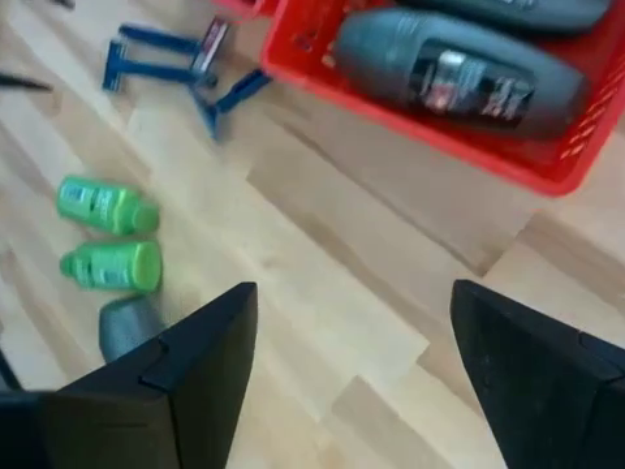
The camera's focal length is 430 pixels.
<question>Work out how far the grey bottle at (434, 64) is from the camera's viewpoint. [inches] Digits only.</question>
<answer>7.1</answer>
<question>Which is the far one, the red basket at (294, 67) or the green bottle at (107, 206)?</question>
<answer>green bottle</answer>
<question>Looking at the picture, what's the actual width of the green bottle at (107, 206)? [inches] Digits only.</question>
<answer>1.3</answer>
